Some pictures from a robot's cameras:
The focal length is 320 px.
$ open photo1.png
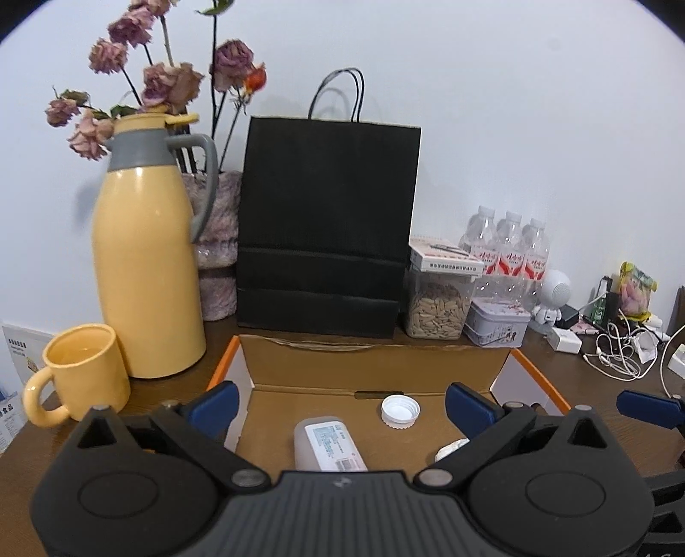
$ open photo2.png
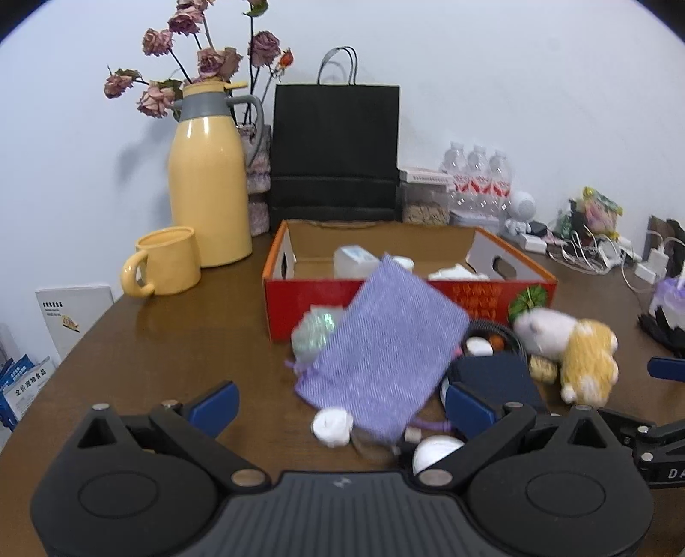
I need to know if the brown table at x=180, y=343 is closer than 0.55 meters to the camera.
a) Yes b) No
a)
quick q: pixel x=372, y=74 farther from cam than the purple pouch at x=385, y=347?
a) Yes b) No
a)
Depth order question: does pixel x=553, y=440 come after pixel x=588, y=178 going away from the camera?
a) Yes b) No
b)
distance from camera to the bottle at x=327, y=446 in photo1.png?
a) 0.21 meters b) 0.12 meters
a)
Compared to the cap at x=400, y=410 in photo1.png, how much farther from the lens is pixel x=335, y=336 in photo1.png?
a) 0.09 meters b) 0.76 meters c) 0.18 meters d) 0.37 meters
c)
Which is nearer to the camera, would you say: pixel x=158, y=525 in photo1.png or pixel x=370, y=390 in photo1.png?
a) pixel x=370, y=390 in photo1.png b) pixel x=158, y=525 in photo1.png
b)
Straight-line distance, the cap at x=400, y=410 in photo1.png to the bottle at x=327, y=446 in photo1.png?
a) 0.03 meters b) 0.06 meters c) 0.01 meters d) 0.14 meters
d)
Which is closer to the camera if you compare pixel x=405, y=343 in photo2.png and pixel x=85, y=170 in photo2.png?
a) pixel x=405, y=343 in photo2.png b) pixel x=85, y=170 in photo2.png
a)
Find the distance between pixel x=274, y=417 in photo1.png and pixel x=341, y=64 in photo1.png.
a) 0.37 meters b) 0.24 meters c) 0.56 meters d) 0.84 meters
c)
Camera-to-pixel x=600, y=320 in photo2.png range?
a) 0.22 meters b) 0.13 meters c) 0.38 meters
c)
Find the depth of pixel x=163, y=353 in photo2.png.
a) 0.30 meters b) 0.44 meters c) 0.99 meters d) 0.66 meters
a)
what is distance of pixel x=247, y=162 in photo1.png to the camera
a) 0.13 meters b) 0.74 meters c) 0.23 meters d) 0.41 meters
d)
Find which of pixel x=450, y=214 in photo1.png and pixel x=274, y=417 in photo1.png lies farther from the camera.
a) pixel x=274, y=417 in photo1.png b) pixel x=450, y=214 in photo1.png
b)
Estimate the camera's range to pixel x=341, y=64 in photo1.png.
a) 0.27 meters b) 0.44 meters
b)
